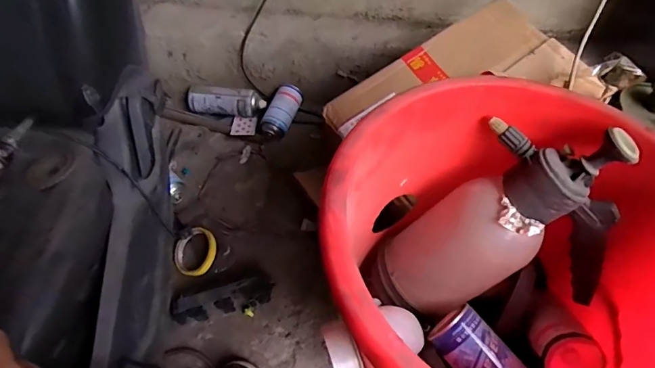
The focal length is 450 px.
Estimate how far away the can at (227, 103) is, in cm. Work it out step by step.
Endpoints: (186, 97), (266, 104)
Real size ≈ 20.5 cm
Apparent size = sqrt((266 - 186)^2 + (104 - 97)^2) = 80 px
Depth = focal length * real size / apparent size = 450 * 20.5 / 80 = 115.3 cm
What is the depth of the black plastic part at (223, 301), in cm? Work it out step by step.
Endpoints: (171, 313), (273, 284)
Real size ≈ 20.1 cm
Apparent size = sqrt((273 - 171)^2 + (313 - 284)^2) = 106 px
Depth = focal length * real size / apparent size = 450 * 20.1 / 106 = 85.3 cm
